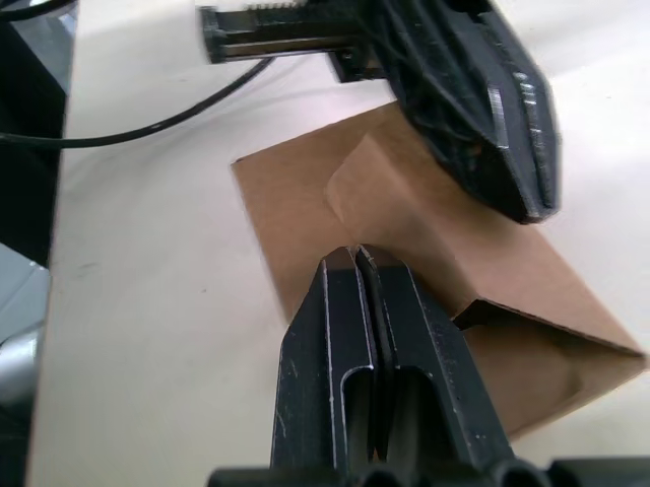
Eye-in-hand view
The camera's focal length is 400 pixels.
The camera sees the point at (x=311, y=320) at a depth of 7.2 cm.
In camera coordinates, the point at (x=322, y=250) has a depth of 10.8 cm.
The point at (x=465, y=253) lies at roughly 8.5 cm from the camera.
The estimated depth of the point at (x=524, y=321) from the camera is 8.9 cm.
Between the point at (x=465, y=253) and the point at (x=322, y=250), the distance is 3.8 cm.
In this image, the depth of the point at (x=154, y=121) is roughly 22.3 cm.
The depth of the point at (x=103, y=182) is 20.4 cm.
